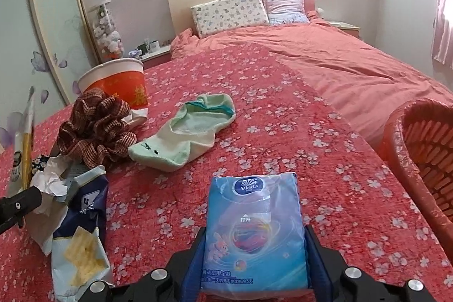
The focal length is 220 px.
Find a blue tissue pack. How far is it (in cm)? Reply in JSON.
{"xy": [254, 251], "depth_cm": 9.5}
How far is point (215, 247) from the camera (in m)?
0.097
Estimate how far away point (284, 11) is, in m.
1.647
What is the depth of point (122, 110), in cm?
17.7
